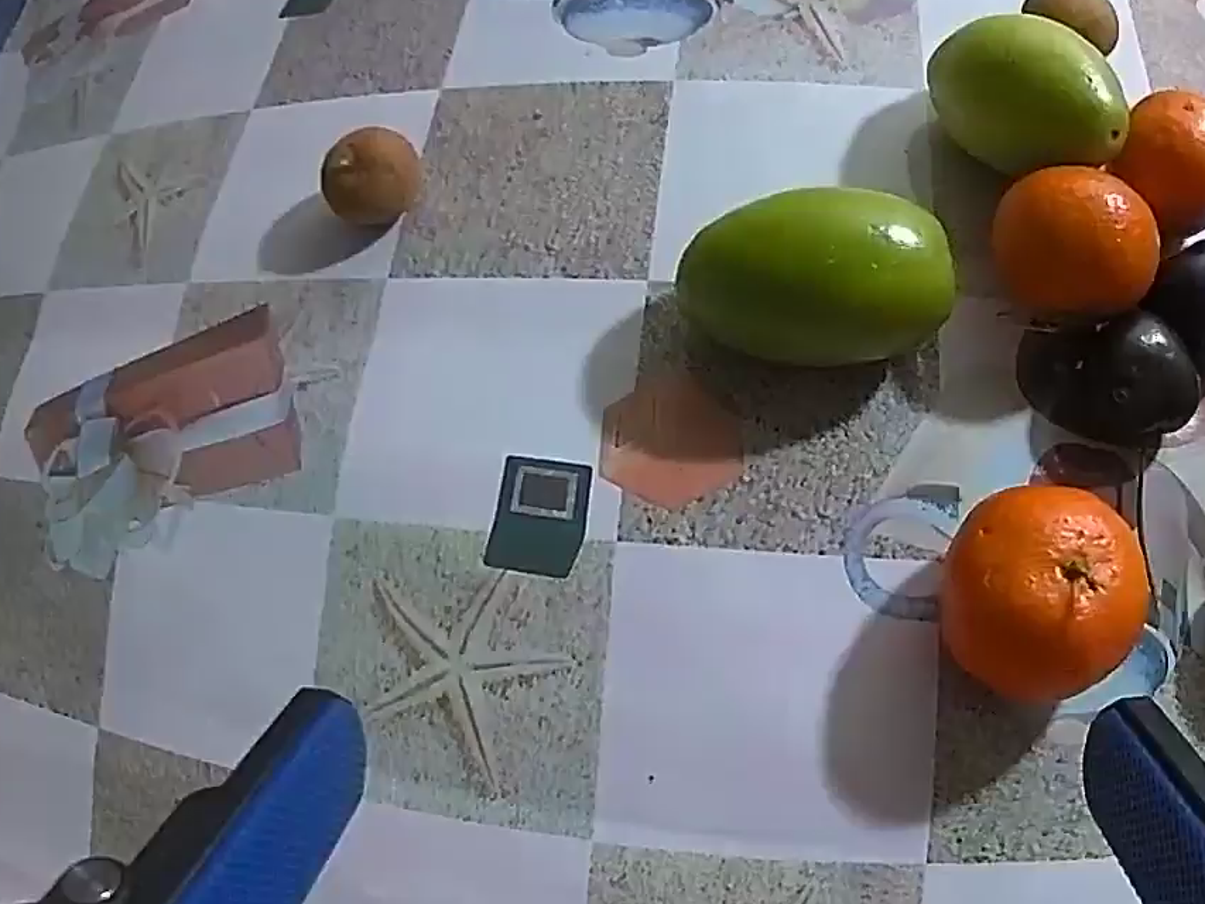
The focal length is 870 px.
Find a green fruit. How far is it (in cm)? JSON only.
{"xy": [808, 273], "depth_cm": 16.4}
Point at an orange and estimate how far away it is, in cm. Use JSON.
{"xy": [1043, 585], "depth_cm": 13.9}
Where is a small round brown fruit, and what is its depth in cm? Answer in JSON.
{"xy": [367, 177], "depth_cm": 19.2}
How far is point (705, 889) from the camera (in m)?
0.157
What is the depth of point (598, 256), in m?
0.203
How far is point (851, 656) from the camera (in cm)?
17.0
